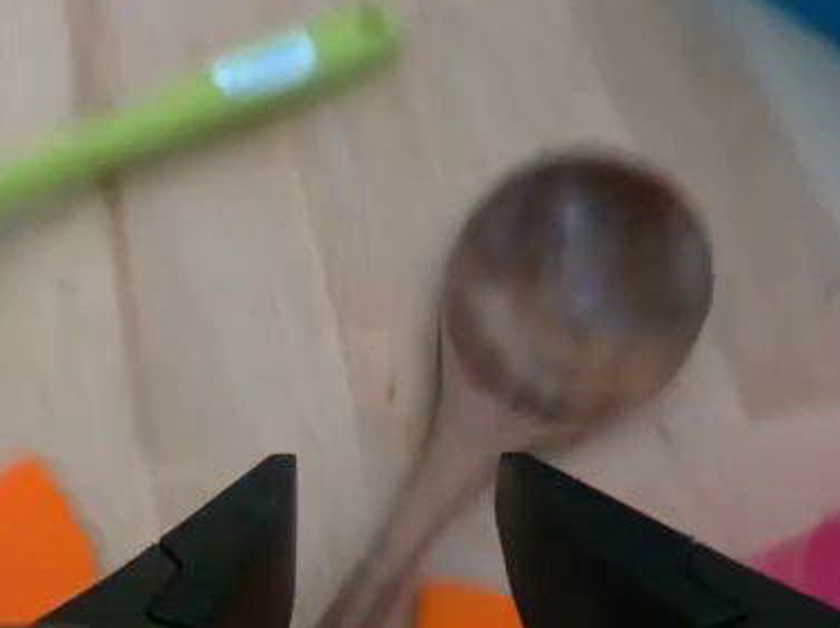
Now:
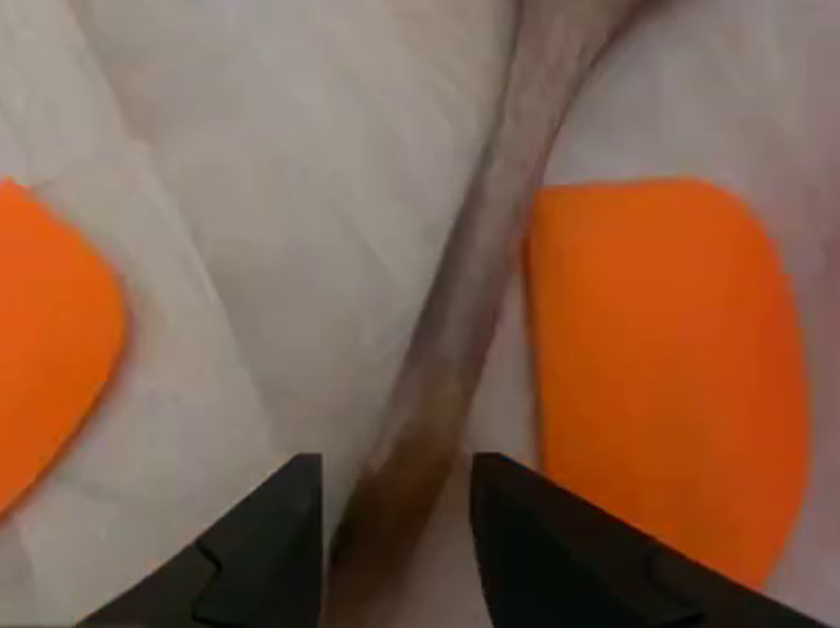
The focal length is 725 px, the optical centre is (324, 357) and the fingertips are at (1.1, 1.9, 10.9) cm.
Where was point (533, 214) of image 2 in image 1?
[423, 596]
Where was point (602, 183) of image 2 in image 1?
[473, 583]
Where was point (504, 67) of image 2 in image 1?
[410, 477]
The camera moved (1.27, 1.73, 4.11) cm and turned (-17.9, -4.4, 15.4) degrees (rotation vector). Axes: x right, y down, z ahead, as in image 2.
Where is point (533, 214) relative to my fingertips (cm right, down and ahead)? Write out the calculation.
Match in image 1: (423, 596)
Lens distortion: small
Corrected for the turn = (423, 596) rotated by (17.9, 4.4, -15.4) degrees = (503, 325)
Parallax in y = 325 - 214 = 111 px
Pixels from centre = 325 - 357 = -32 px
Depth = (focal length * move down - pixels from centre * move ahead) / parallax = (725 * 1.73 - (-32) * 4.11) / 111 = (1254.25 - (-131.52)) / 111 = 1385.77 / 111 = 12.5 cm
Right of the camera = (x - centre x) * depth / focal length = (533 - 324) * 12.5 / 725 = 3.6 cm
Down from the camera = (y - centre y) * depth / focal length = (214 - 357) * 12.5 / 725 = -2.5 cm
Offset = (right, down, depth) - fingertips = (3.6, -2.5, 12.5) - (1.1, 1.9, 10.9) = (2.5, -4.4, 1.6) cm
Would closing now pinch that exact spot? no
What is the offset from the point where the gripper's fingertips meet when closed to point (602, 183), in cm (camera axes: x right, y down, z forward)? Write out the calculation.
Match in image 1: (473, 583)
Lens distortion: small
Corrected for the turn = (473, 583) rotated by (17.9, 4.4, -15.4) degrees = (549, 301)
Parallax in y = 301 - 183 = 118 px
Pixels from centre = 301 - 357 = -56 px
Depth = (focal length * move down - pixels from centre * move ahead) / parallax = (725 * 1.73 - (-56) * 4.11) / 118 = (1254.25 - (-230.16)) / 118 = 1484.41 / 118 = 12.6 cm
Right of the camera = (x - centre x) * depth / focal length = (602 - 324) * 12.6 / 725 = 4.8 cm
Down from the camera = (y - centre y) * depth / focal length = (183 - 357) * 12.6 / 725 = -3.0 cm
Offset = (right, down, depth) - fingertips = (4.8, -3.0, 12.6) - (1.1, 1.9, 10.9) = (3.7, -4.9, 1.7) cm
Would closing now pinch that exact spot? no
